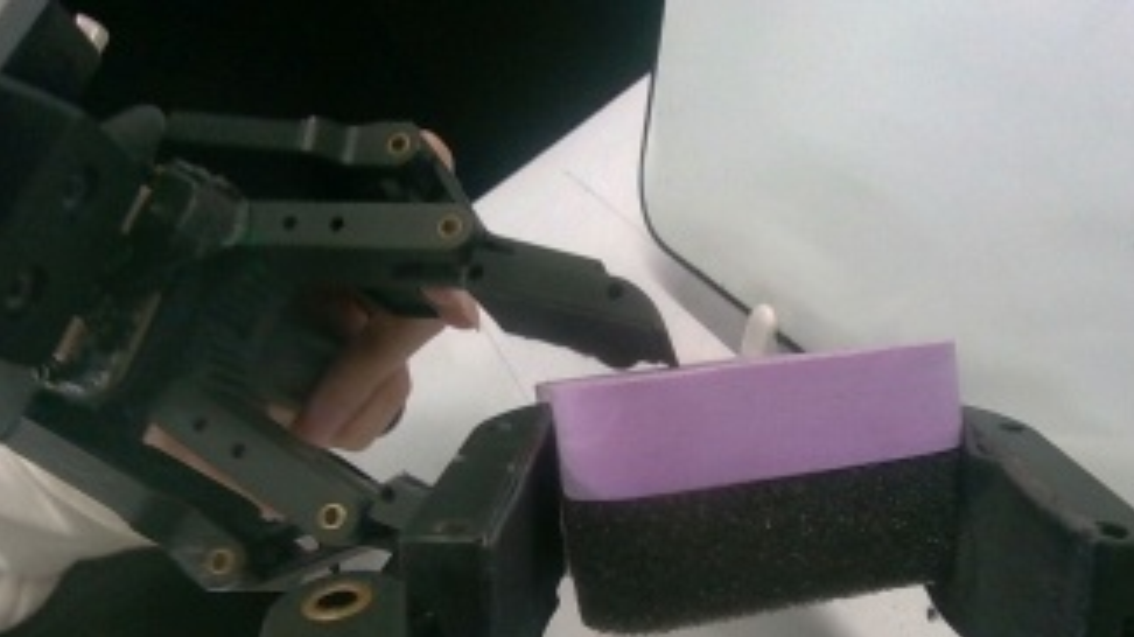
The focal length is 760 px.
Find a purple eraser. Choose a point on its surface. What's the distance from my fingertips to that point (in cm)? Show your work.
Where the fingertips would meet: pixel (737, 463), depth ≈ 11.2 cm
Purple eraser: pixel (701, 428), depth ≈ 8.6 cm
Ahead = object depth − fingertip depth = 8.6 − 11.2 = -2.6 cm
Right of the fingertips ≈ -0.6 cm
Down from the fingertips ≈ -0.5 cm
Total distance = √(ahead² + right² + down²) = √((-2.6)² + (-0.6)² + (-0.5)²) = 2.7 cm
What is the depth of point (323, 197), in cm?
16.6
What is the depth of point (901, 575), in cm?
9.3
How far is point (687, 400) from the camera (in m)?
0.086
